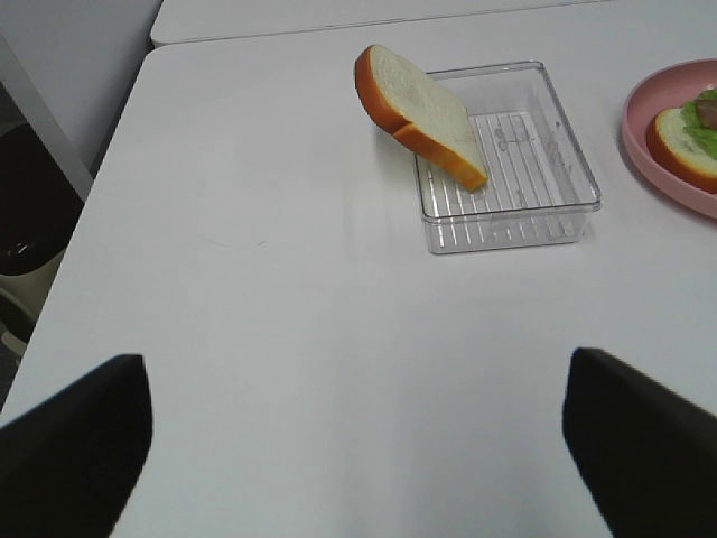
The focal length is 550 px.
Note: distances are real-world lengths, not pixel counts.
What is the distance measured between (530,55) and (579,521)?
47.5cm

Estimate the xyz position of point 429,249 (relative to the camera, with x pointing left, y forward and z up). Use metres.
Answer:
(-0.060, 0.451, -0.004)

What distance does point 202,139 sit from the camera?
56.9 centimetres

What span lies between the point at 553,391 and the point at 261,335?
0.208 m

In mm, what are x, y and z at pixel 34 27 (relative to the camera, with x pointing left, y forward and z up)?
(289, 500, 194)

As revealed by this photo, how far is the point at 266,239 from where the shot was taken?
1.554 ft

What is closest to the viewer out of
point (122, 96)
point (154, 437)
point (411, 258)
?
point (154, 437)

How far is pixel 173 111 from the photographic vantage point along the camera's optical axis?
23.77 inches

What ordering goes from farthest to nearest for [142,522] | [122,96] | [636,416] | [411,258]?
[122,96] > [411,258] > [142,522] > [636,416]

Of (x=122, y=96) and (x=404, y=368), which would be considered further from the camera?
(x=122, y=96)

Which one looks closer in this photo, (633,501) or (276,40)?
(633,501)

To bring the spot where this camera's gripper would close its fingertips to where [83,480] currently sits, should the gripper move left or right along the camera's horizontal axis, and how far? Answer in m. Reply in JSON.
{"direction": "left", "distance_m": 0.046}

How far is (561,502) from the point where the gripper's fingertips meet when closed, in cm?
26.0

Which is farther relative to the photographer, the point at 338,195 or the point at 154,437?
the point at 338,195

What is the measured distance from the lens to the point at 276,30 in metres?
0.693

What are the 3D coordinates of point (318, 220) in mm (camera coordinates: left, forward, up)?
(33, 483, 21)

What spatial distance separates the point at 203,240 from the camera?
480mm

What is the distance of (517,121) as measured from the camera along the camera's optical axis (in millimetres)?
545

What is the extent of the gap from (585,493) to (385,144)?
0.342 metres

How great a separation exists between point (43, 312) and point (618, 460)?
1.492 feet

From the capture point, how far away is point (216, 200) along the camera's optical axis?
510 mm

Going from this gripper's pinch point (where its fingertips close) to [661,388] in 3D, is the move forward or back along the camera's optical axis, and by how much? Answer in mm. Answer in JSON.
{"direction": "back", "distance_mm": 22}

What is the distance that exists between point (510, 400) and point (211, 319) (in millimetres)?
225

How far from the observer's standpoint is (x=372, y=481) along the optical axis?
1.106 ft

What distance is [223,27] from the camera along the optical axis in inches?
27.95

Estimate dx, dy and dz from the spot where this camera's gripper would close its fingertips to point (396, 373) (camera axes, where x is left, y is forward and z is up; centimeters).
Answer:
(-2.7, 26.1, -5.8)

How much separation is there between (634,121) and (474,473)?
35.6 centimetres
